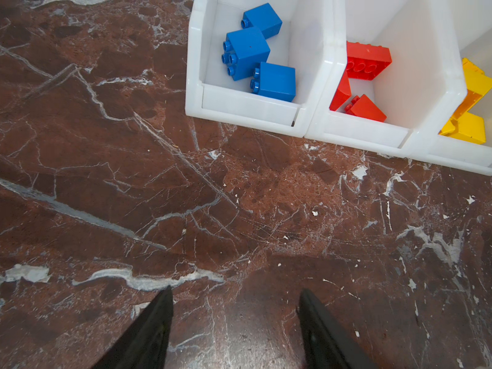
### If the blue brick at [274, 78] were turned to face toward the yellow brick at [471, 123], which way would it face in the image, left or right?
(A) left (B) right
B

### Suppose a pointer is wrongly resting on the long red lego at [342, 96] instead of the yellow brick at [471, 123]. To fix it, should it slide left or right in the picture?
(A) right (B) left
A

